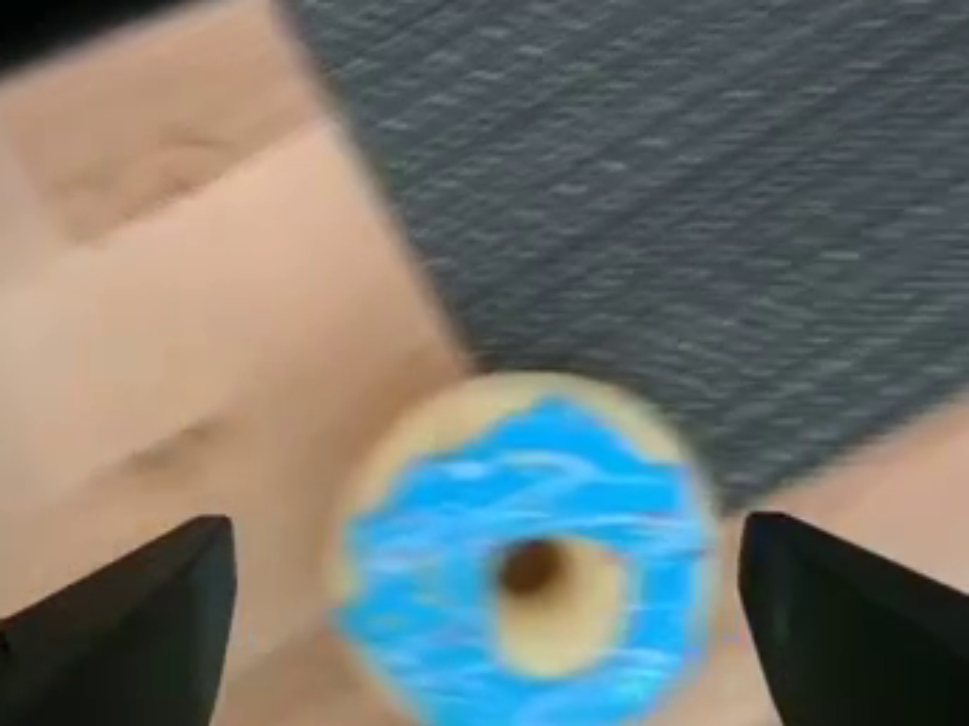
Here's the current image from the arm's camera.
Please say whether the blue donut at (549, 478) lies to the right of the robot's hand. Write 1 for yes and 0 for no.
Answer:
1
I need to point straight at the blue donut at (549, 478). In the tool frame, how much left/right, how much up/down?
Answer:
right by 17 mm / down by 23 mm
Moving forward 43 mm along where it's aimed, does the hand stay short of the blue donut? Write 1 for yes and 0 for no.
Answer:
1
